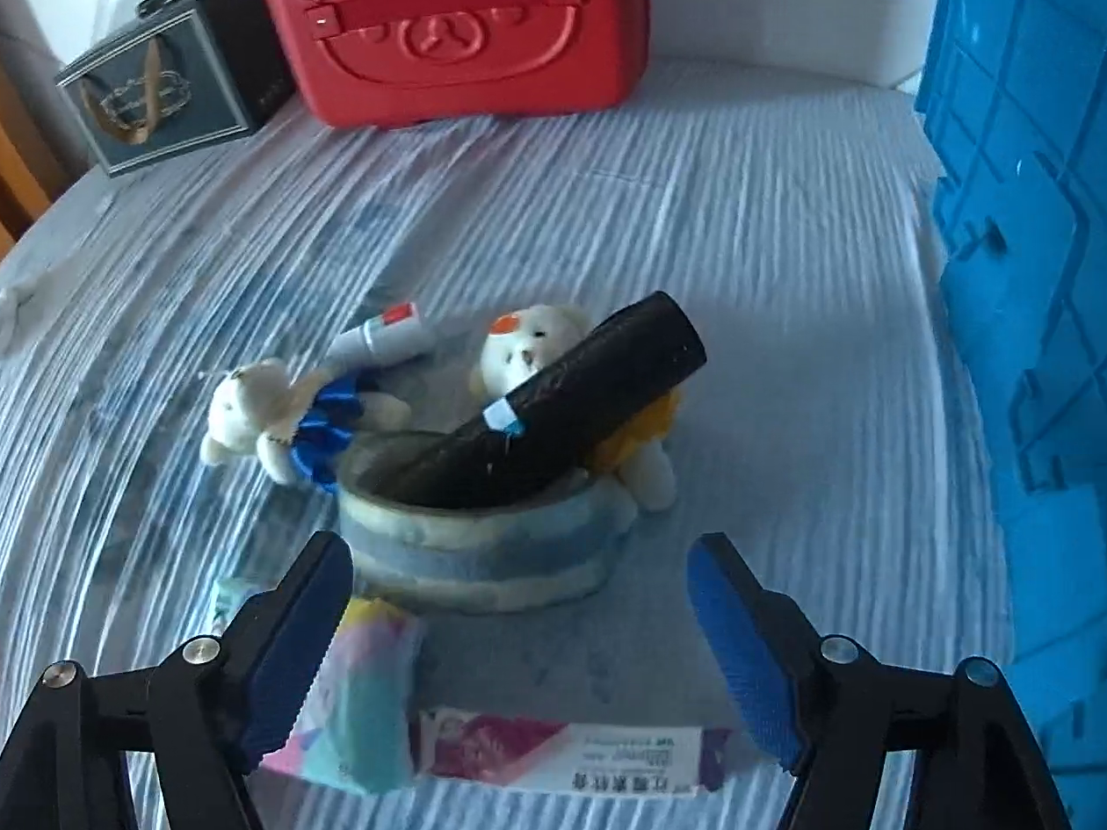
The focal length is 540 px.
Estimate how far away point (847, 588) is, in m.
0.190
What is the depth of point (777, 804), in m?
0.147
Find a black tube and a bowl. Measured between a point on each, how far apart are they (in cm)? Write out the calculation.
Black tube: pixel (582, 399), depth ≈ 19.8 cm
Bowl: pixel (477, 548), depth ≈ 17.4 cm
Difference across the image ≈ 6.1 cm
Depth difference = 19.8 - 17.4 = 2.4 cm
Straight-line distance = sqrt(difference across the image^2 + depth difference^2) = sqrt(6.1^2 + 2.4^2) = 6.6 cm
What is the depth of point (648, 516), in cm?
22.4
